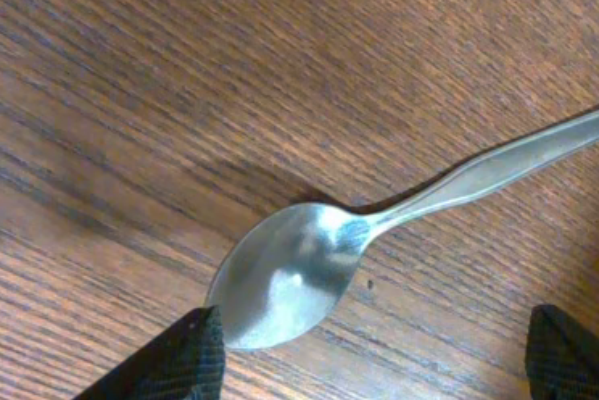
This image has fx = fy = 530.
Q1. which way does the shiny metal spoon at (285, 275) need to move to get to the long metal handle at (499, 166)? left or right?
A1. right

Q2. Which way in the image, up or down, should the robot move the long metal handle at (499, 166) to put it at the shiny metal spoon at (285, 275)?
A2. down

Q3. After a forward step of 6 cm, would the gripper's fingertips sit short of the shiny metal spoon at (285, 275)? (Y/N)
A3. N

